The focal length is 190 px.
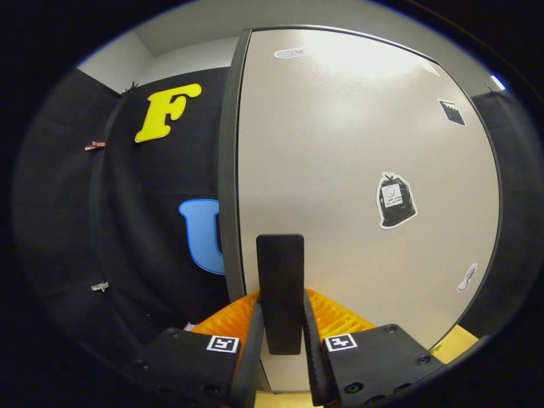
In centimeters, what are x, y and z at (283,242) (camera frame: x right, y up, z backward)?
(0.7, -2.7, -11.1)

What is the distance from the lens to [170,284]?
22.52 inches

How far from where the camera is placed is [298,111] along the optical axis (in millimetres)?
139

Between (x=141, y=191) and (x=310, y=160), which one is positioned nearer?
(x=310, y=160)

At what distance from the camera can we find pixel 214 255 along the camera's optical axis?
59.7cm

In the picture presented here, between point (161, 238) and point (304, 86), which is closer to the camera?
point (304, 86)

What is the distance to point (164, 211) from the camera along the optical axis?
584mm

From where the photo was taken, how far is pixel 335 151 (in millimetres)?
138

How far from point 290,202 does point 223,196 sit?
0.172ft

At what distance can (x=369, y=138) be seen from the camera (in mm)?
137

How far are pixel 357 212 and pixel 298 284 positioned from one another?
77mm

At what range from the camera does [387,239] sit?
0.13 meters

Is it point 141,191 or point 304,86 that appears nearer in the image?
point 304,86

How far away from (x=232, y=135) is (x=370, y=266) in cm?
17.1

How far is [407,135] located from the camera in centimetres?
13.4

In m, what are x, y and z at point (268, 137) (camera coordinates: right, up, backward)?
(-0.004, 0.061, -0.140)

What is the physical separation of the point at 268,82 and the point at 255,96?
0.03 meters

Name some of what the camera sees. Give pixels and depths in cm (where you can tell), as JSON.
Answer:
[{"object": "slight sheen", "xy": [346, 147], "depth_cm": 13.8}, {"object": "small pale sticker", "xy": [467, 277]}, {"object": "pale oval sticker", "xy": [289, 52]}, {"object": "dark grey edge strip", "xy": [228, 169], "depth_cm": 14.1}, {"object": "black cloth booth wall", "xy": [153, 227], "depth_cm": 57.7}, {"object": "small dark clapperboard-shaped sticker", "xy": [451, 111]}]
